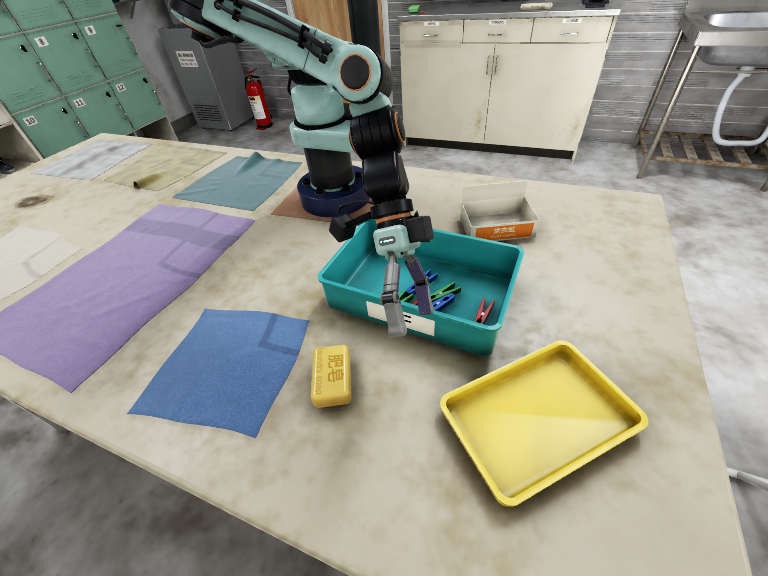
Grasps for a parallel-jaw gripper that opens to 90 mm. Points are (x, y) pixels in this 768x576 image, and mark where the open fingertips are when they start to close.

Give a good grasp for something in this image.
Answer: [[307, 382], [358, 375]]

